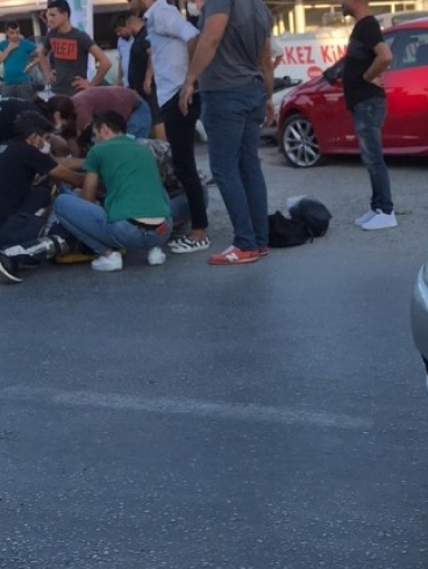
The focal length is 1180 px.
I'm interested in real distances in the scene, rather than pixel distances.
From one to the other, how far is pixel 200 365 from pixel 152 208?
8.06 ft

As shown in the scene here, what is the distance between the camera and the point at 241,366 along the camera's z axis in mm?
5236

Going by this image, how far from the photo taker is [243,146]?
24.0ft

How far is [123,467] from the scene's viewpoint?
4109mm

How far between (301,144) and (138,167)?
490 cm

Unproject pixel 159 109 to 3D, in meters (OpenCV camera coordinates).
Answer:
(-0.37, -1.21, 8.32)

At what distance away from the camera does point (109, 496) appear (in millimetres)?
3843

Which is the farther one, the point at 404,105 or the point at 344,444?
the point at 404,105

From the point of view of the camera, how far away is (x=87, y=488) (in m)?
3.94

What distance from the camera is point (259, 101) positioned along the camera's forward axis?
7.26 m

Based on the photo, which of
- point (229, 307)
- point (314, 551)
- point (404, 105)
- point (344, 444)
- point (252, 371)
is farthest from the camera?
point (404, 105)

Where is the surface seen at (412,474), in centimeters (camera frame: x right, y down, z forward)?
(63, 61, 374)

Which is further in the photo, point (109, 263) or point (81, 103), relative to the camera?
point (81, 103)

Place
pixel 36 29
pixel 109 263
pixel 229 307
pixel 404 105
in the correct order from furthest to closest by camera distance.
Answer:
pixel 36 29 > pixel 404 105 > pixel 109 263 > pixel 229 307

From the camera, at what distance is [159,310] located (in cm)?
649

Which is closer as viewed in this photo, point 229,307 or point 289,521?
point 289,521

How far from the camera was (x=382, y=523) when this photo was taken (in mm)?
3397

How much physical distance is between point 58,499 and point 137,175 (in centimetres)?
392

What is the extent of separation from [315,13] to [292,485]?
159 feet

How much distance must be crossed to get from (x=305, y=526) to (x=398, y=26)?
898 centimetres

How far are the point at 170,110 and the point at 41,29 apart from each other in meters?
31.3

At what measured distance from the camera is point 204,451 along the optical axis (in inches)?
165

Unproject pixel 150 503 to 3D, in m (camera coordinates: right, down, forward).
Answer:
(-0.20, 0.69, 3.74)
